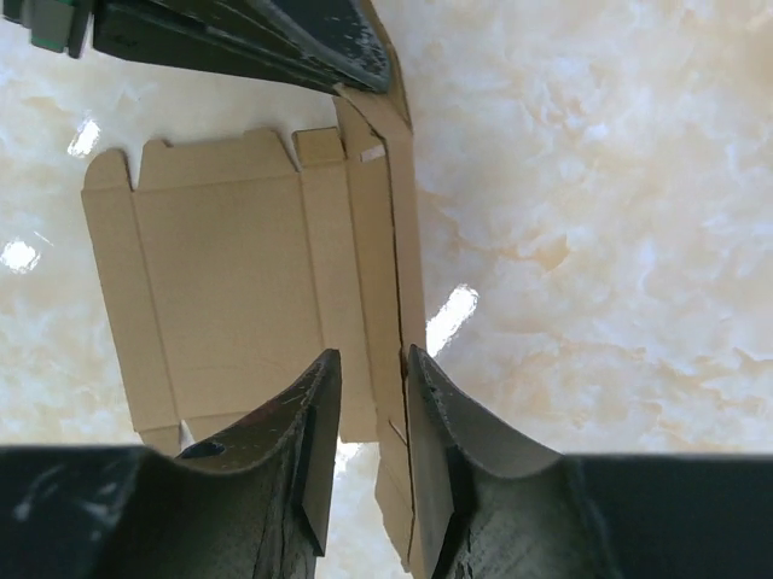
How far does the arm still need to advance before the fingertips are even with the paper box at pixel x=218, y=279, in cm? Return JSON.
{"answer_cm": 8.2}

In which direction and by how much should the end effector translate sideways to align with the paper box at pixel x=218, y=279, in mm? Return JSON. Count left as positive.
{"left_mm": 83}

